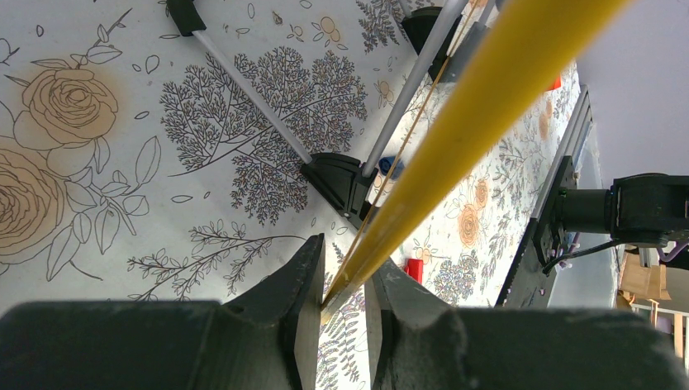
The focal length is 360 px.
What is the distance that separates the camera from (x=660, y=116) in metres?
0.649

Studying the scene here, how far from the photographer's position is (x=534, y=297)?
1.505 ft

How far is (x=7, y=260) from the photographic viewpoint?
0.116 metres

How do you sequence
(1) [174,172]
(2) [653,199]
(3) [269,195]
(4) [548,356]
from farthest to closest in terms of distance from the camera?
(2) [653,199] > (3) [269,195] > (1) [174,172] > (4) [548,356]

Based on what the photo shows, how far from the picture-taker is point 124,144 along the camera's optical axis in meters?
0.140

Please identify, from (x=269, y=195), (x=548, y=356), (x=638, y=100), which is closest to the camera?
(x=548, y=356)

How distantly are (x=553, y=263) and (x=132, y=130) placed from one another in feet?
1.719

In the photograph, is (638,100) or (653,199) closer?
(653,199)

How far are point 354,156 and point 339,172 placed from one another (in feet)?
0.112

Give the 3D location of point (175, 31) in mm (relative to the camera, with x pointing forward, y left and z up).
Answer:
(154, 73, 71)

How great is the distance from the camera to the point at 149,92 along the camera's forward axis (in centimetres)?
14.6

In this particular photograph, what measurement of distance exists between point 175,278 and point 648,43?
2.585 feet

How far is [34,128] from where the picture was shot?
0.121m

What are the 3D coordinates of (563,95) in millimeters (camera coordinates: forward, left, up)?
(573, -357, 163)

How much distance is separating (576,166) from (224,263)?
651 mm

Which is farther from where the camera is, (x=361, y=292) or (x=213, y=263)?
(x=361, y=292)

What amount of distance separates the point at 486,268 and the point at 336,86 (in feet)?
0.837

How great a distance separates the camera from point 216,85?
0.547 ft

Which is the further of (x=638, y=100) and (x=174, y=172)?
(x=638, y=100)

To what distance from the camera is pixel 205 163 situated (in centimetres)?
16.2

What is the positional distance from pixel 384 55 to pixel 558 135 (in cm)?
43.2

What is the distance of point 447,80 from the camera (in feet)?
0.942

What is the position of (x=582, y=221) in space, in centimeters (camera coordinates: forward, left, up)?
(48.5, -33.1, -3.6)
